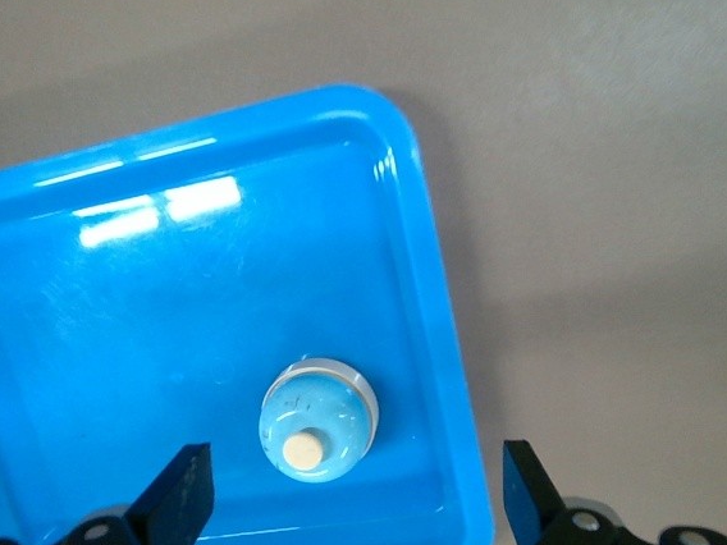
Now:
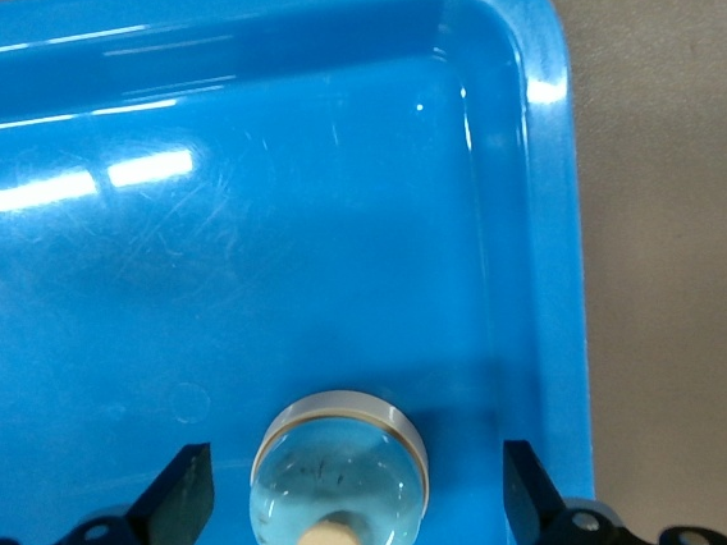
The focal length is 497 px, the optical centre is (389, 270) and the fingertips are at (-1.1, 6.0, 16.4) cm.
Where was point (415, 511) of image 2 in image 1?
[363, 433]
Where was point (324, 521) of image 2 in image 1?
[299, 432]
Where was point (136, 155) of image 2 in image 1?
[181, 216]
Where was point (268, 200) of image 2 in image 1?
[262, 236]
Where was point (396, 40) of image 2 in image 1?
[324, 136]
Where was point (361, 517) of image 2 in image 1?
[324, 432]
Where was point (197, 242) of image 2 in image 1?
[220, 267]
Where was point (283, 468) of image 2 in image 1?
[275, 403]
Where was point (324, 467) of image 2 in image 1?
[299, 400]
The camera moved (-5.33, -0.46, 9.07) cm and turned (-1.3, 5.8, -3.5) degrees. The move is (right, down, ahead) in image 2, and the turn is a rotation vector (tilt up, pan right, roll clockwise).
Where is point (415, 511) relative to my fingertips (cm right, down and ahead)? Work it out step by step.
Match in image 1: (363, 433)
Lens distortion: small
Corrected for the turn = (363, 433) rotated by (1.3, -5.8, 3.5) degrees = (303, 419)
Shift in x = 303 - 415 = -112 px
Pixels from centre = 303 - 389 = -86 px
Depth = (focal length × move right - pixels from centre × move ahead) / shift = (497 × (-5.33) - (-86) × 9.07) / (-112) = (-2649.01 - (-780.02)) / (-112) = -1868.99 / (-112) = 16.7 cm
Right of the camera = (x - centre x) × depth / focal length = (415 - 389) × 16.7 / 497 = 0.9 cm
Down from the camera = (y - centre y) × depth / focal length = (511 - 270) × 16.7 / 497 = 8.1 cm
Offset = (right, down, depth) - fingertips = (0.9, 8.1, 16.7) - (-1.1, 6.0, 16.4) = (2.0, 2.1, 0.3) cm
Would closing now pinch that exact spot? no
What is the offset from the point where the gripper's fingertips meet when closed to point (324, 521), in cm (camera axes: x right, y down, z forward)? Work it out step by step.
Match in image 1: (299, 432)
Lens distortion: small
Corrected for the turn = (299, 432) rotated by (1.3, -5.8, 3.5) degrees = (237, 416)
Shift in y = 416 - 521 = -105 px
Pixels from centre = 416 - 270 = 146 px
Depth = (focal length × move down - pixels from centre × move ahead) / shift = (497 × (-0.46) - 146 × 9.07) / (-105) = (-228.62 - 1324.22) / (-105) = -1552.84 / (-105) = 14.8 cm
Right of the camera = (x - centre x) × depth / focal length = (324 - 389) × 14.8 / 497 = -1.9 cm
Down from the camera = (y - centre y) × depth / focal length = (521 - 270) × 14.8 / 497 = 7.5 cm
Offset = (right, down, depth) - fingertips = (-1.9, 7.5, 14.8) - (-1.1, 6.0, 16.4) = (-0.8, 1.5, -1.6) cm
Would closing now pinch that exact spot? maybe
